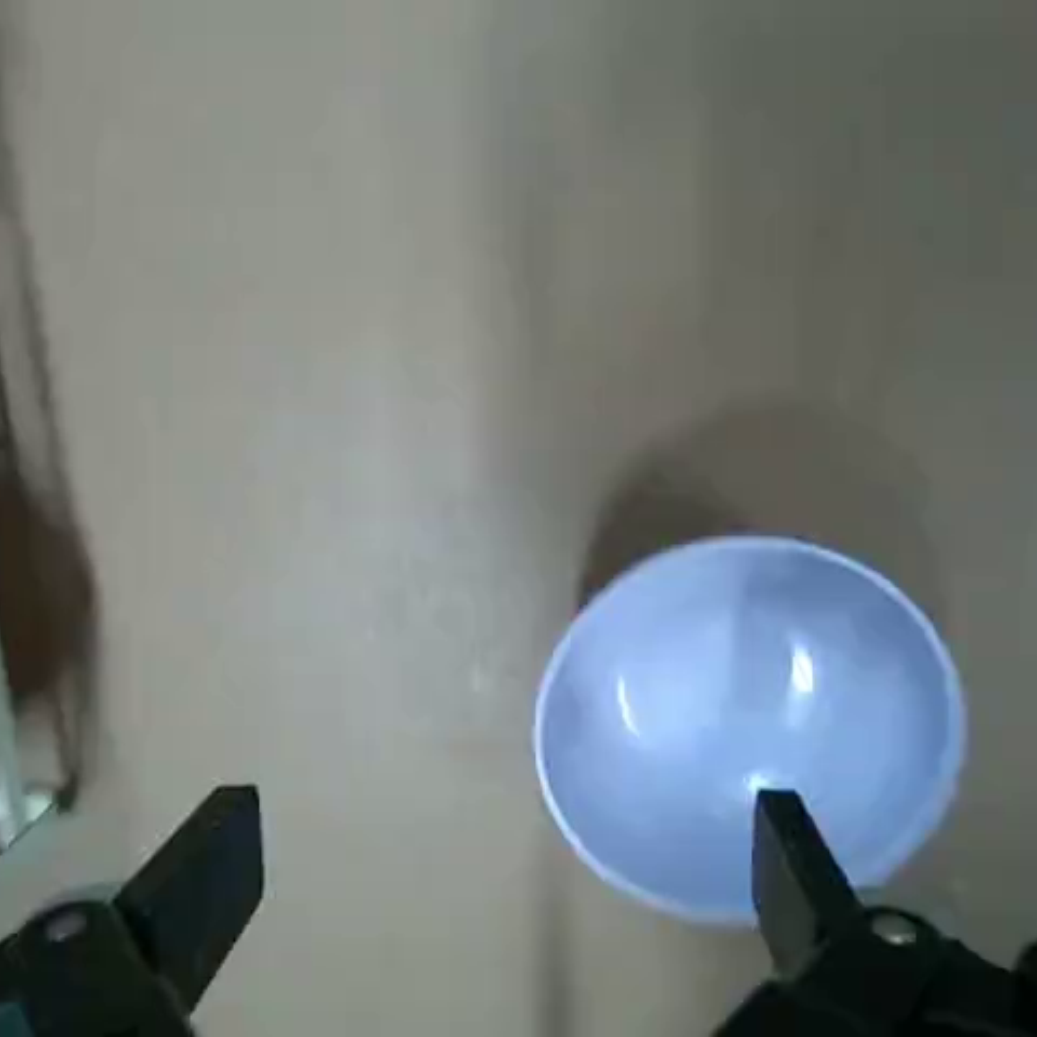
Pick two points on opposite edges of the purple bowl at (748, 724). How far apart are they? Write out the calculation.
True span ≈ 13.4 cm
Edges: (543, 788), (951, 662)
Apparent span = √((951 - 543)² + (788 - 662)²) = 427 px
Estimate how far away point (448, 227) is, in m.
0.28
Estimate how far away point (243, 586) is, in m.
0.31
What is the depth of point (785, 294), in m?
0.28
